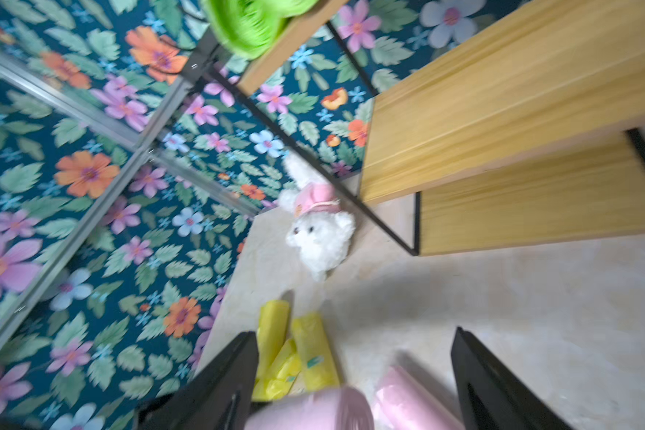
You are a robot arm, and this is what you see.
If you swept your eyes down from the top edge of the picture, which of the pink roll at (332, 409) or the lime green roll at (246, 26) would you come to first?
the lime green roll
To bring the lime green roll at (246, 26) and the gripper together by moving only the lime green roll at (246, 26), which way should it go in the camera view: right or left?
right
